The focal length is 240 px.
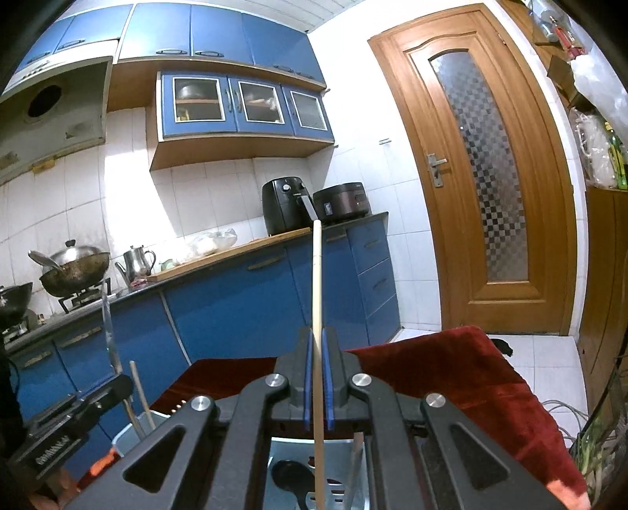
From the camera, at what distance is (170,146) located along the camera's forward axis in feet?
2.569

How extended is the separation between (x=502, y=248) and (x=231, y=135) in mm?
1438

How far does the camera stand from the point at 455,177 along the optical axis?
3.334 ft

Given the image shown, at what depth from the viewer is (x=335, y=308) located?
1.068 m

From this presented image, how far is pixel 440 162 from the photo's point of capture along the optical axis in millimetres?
1029

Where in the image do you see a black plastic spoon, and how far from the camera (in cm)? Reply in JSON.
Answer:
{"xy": [288, 476], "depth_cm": 11.5}

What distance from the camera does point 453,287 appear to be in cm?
120.6

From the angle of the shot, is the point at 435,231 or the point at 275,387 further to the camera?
the point at 435,231

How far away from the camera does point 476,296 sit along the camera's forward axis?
111.9 cm

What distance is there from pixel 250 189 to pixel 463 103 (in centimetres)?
130.5

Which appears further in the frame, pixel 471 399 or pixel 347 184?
pixel 347 184

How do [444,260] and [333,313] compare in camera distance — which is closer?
[333,313]

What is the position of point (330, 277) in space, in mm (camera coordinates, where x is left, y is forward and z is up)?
(-67, 1049, -23)

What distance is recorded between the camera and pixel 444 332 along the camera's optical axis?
13.96 inches

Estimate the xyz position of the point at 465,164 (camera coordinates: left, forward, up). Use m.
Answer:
(-0.763, 0.953, 0.547)

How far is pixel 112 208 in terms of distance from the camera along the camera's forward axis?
78.9 cm

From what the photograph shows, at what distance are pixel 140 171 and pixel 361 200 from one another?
121.2 centimetres

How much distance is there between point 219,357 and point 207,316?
0.137m
